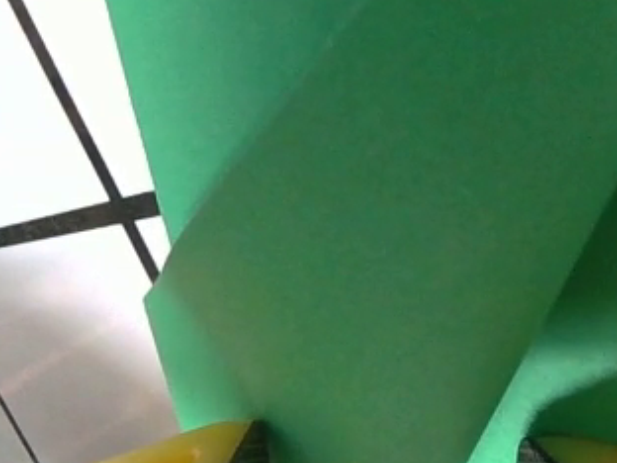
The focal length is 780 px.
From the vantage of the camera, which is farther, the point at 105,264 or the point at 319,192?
the point at 105,264

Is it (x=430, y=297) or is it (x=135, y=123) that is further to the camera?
(x=135, y=123)

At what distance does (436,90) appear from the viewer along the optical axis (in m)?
0.069

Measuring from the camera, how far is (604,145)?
0.204ft

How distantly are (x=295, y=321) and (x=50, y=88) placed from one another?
5.5cm

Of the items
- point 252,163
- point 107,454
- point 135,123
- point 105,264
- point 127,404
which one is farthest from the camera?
point 107,454

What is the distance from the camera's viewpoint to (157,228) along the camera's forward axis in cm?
11.9

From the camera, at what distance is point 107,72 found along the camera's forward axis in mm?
107

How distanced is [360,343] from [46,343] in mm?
100

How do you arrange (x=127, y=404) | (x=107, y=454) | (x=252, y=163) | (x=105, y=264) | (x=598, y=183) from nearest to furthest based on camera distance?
(x=598, y=183) → (x=252, y=163) → (x=105, y=264) → (x=127, y=404) → (x=107, y=454)

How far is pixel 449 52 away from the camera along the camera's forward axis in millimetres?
66

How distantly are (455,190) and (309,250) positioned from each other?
0.021 meters

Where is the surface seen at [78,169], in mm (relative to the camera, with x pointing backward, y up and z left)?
(-125, 10, 35)

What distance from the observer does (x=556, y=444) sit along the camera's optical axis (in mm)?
83

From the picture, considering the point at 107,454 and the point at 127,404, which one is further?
the point at 107,454

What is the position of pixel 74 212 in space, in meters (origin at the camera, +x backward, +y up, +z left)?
(-0.133, 0.003, 0.038)

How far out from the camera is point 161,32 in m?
0.094

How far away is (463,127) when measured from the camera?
6.9cm

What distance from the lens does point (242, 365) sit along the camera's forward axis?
0.342ft

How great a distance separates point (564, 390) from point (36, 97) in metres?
0.088

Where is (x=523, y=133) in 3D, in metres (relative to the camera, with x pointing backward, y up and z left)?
(-0.066, 0.008, -0.019)

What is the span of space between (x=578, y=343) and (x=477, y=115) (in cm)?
2.6
